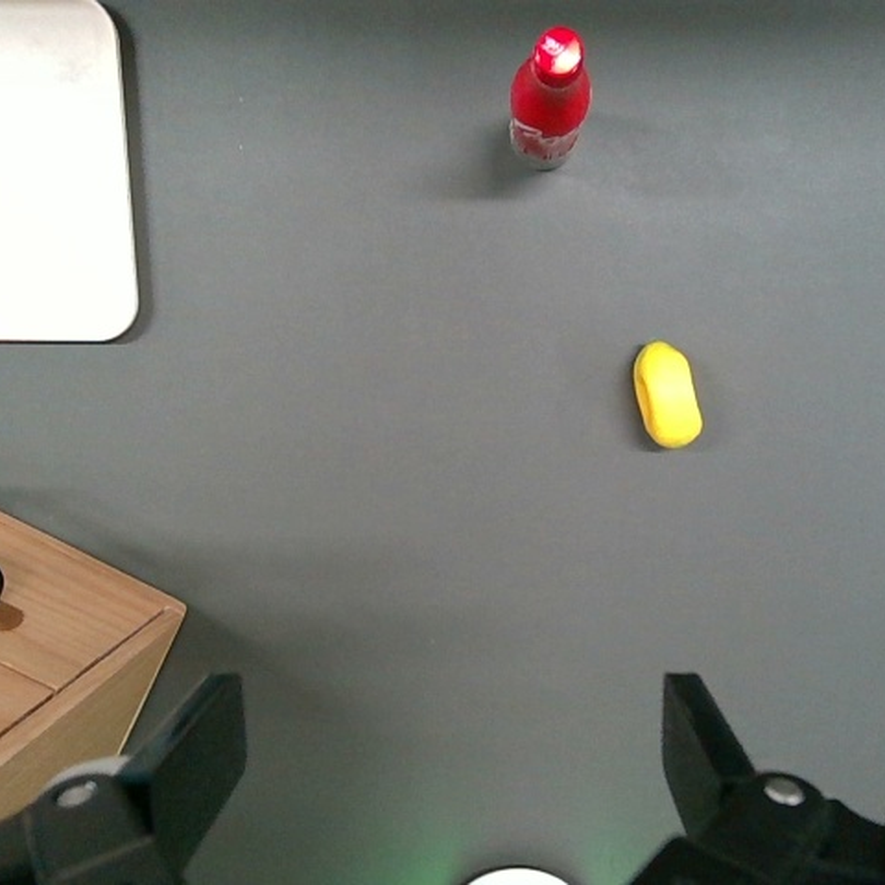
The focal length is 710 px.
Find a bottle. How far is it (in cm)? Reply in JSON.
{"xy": [552, 87], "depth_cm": 39.7}
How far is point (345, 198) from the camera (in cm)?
56.4
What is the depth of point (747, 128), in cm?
55.3
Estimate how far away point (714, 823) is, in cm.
9.2
